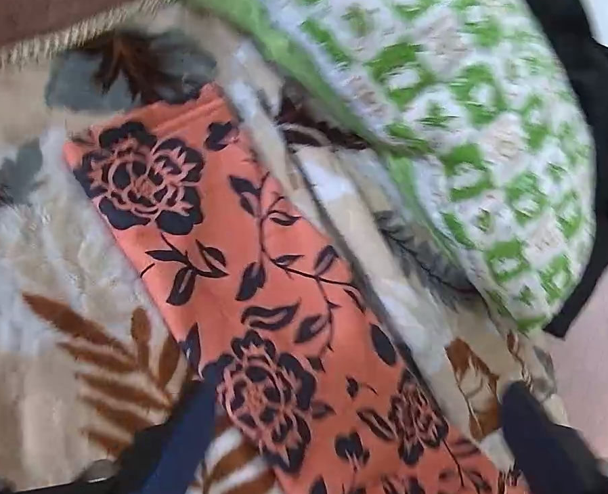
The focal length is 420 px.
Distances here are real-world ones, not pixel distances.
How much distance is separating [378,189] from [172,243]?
20.4 cm

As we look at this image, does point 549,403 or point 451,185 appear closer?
point 451,185

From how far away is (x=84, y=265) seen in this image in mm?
175

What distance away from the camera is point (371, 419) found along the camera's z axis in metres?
0.244

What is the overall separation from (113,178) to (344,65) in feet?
0.536

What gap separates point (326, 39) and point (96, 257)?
19.1cm

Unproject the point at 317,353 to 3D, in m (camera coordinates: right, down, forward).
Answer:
(0.007, 0.062, 0.237)

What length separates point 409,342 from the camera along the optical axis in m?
0.298

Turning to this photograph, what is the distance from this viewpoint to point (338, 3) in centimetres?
23.3

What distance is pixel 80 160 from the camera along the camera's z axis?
188mm

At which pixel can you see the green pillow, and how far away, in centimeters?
(424, 80), 26.4 centimeters

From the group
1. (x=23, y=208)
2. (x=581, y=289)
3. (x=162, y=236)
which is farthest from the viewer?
(x=581, y=289)

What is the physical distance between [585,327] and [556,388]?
4.17 inches

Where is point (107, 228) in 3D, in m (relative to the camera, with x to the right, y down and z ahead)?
(-0.098, -0.010, 0.190)

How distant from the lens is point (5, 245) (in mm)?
149

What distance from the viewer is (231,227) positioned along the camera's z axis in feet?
0.787

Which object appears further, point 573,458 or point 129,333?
point 129,333

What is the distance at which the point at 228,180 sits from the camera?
251 mm
